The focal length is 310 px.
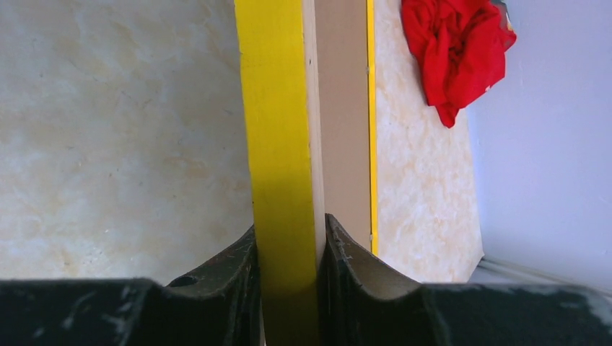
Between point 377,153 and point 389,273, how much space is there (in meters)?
0.377

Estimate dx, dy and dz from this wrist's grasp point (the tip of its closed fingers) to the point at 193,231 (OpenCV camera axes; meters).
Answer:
(-0.097, 0.030, 0.129)

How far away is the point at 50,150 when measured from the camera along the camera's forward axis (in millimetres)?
207

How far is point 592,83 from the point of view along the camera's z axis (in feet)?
1.607

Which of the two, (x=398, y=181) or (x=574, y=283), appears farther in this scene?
(x=574, y=283)

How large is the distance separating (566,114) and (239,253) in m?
0.656

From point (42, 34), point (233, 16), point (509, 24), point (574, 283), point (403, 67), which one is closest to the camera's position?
point (42, 34)

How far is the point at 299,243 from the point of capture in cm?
9.5

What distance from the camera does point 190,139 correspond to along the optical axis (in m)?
0.267

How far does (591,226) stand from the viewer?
1.960ft

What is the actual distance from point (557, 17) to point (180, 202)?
0.603 metres

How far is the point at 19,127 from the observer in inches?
7.69

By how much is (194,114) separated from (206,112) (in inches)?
0.44

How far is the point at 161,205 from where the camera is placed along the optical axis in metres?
0.257

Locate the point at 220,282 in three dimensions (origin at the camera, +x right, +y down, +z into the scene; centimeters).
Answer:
(-2.0, 2.5, 7.1)

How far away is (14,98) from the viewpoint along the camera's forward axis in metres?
0.193

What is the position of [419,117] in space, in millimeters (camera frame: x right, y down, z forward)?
(184, -94, 505)

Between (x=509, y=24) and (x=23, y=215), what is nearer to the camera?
(x=23, y=215)

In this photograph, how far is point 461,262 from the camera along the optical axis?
68.8cm

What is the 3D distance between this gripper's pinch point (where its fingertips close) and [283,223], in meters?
0.056

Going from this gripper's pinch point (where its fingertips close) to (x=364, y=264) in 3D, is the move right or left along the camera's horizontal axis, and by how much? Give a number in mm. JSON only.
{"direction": "right", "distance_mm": 20}

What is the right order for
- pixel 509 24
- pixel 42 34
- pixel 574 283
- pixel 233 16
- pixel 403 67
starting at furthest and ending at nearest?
pixel 574 283
pixel 509 24
pixel 403 67
pixel 233 16
pixel 42 34

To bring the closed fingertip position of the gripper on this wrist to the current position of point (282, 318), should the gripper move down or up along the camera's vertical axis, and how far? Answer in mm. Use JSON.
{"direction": "down", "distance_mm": 25}

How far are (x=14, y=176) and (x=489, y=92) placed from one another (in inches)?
27.22

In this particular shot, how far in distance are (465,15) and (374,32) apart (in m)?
0.144

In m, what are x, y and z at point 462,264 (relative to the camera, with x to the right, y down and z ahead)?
(0.349, 0.201, 0.693)

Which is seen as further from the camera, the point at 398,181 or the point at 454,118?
the point at 454,118
